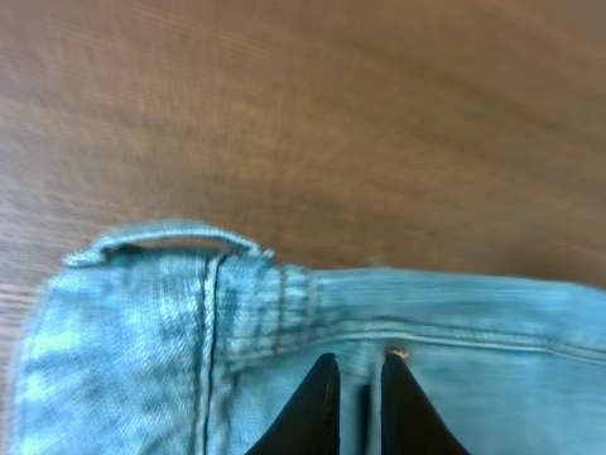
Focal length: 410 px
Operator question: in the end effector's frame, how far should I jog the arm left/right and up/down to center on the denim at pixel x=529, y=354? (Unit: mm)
It's 83 mm to the right and 75 mm down in the gripper's frame.
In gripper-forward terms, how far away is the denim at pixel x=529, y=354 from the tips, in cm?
8.6 cm ahead.
